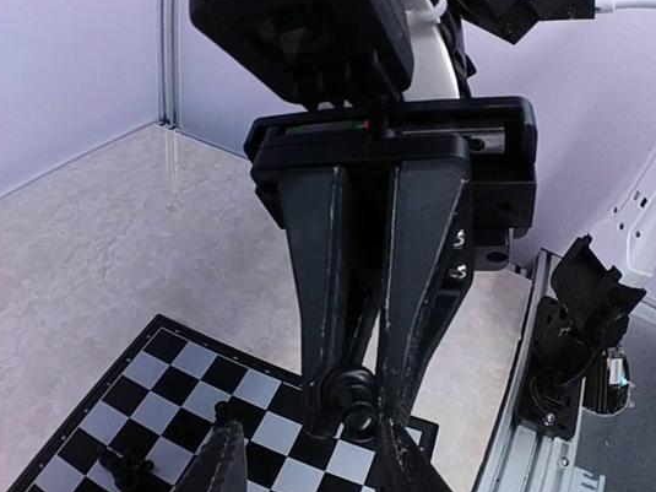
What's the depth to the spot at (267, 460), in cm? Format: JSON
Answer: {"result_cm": 30.4}
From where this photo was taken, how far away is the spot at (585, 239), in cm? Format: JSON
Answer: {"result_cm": 36.1}
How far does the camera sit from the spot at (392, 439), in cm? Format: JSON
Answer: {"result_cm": 8.5}
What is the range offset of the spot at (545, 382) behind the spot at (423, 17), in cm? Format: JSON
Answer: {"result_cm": 28.5}
